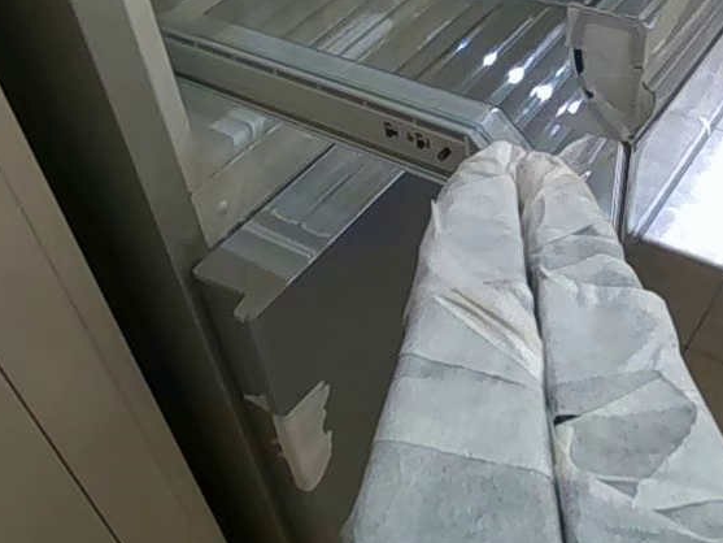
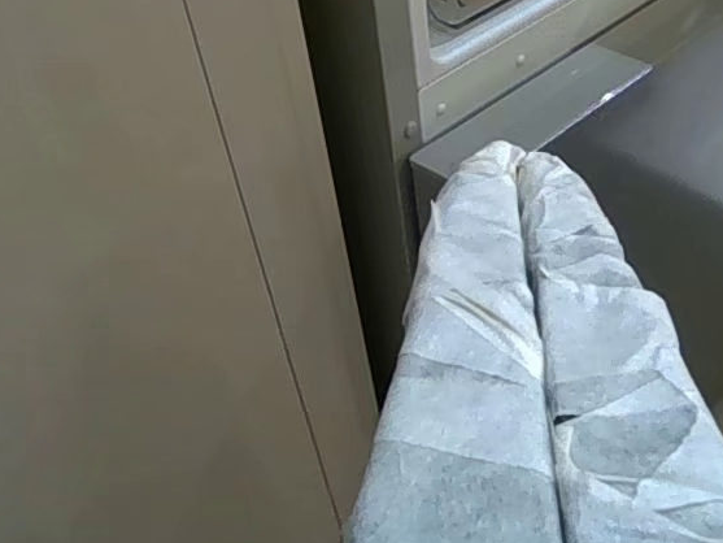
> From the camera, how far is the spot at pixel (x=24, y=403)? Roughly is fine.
20 inches.
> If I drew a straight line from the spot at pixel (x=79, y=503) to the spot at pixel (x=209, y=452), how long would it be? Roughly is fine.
4 inches.
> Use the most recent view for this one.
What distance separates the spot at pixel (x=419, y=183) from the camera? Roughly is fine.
22 inches.
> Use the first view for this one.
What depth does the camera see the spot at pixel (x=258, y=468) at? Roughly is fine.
25 inches.
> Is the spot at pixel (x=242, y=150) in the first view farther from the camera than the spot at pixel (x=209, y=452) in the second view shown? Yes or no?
No.
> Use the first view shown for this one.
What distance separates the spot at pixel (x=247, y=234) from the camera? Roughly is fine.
20 inches.
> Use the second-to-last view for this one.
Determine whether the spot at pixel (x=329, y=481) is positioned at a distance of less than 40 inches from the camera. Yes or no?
Yes.
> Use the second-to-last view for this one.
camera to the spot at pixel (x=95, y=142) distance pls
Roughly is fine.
17 inches.
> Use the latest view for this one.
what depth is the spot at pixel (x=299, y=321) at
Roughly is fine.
25 inches.
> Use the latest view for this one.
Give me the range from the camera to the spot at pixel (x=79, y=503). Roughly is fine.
23 inches.
